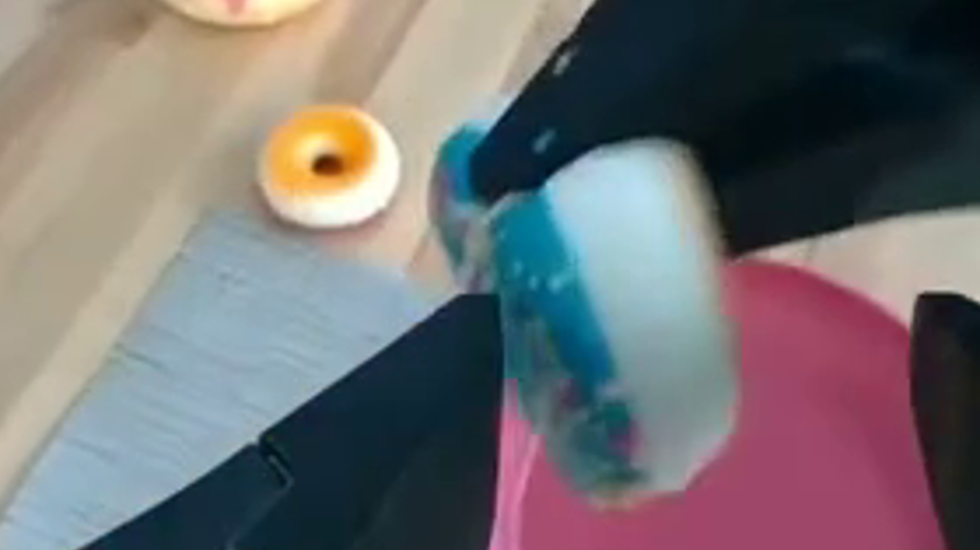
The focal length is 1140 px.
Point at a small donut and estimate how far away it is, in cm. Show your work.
Position in the image: (600, 338)
Opposite edges: (561, 169), (652, 497)
Span in the image = sqrt((652 - 561)^2 + (497 - 169)^2) = 340 px
Real span ≈ 3.3 cm
Distance = focal length * real span / span in the image = 1140 * 3.3 / 340 = 11.1 cm
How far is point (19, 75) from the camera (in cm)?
42.1
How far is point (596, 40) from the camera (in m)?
0.110
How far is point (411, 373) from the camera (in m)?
0.086
